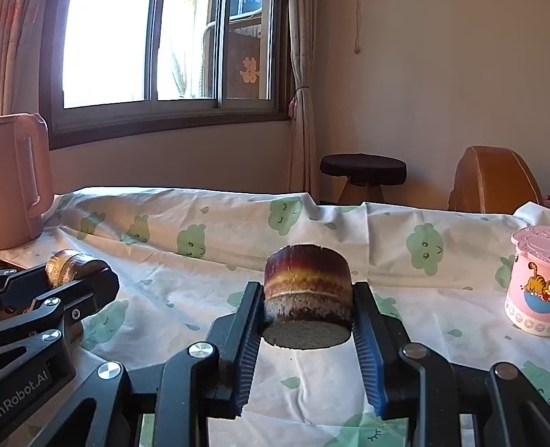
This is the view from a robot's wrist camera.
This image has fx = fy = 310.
In camera coordinates, point (386, 92) has a depth of 214 centimetres.
In the comparison between point (439, 156) and point (465, 197), the closer to the camera is point (465, 197).
In camera coordinates, point (450, 207) has a depth of 184 centimetres.
From where the picture was taken, point (451, 121) is about 193 centimetres away.
